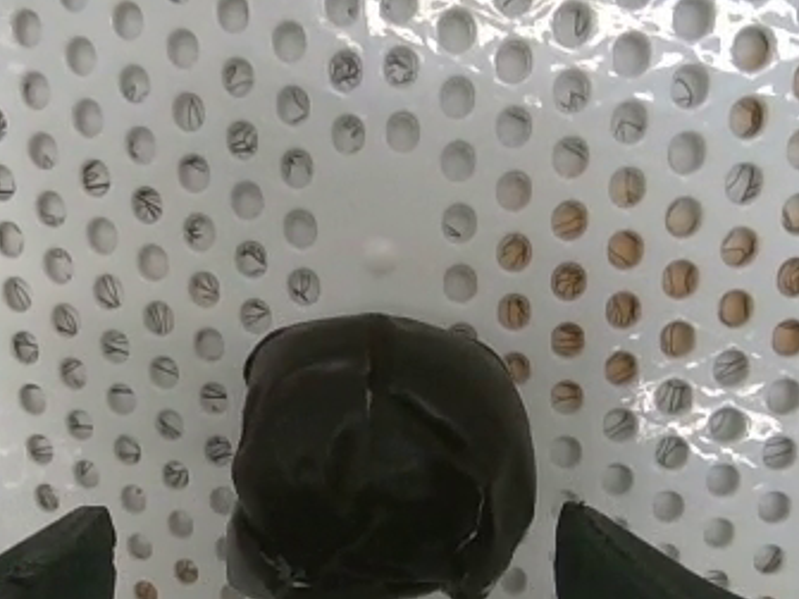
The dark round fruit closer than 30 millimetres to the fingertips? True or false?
True.
